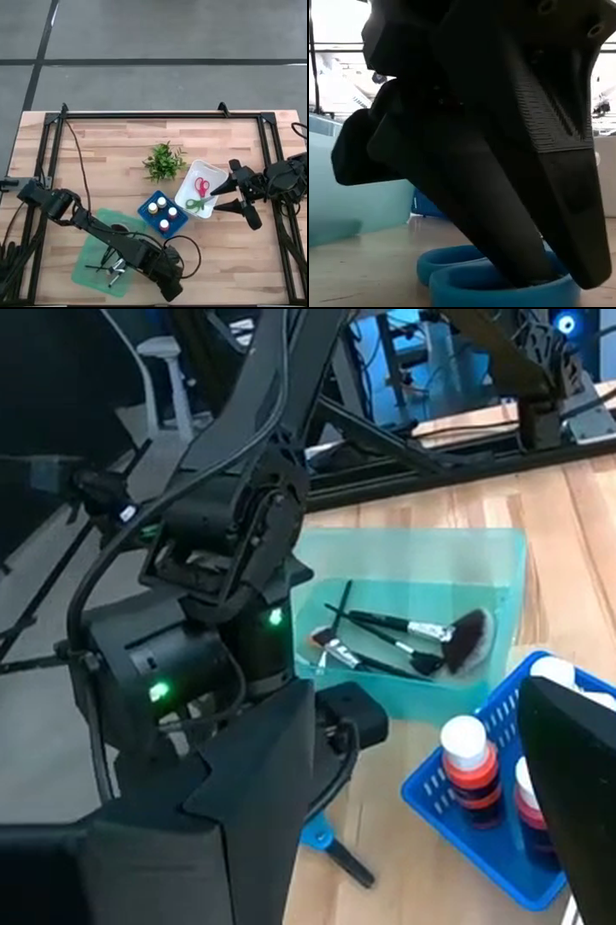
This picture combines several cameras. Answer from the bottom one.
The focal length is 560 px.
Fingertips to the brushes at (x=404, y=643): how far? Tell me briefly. About 0.427 m straight-line.
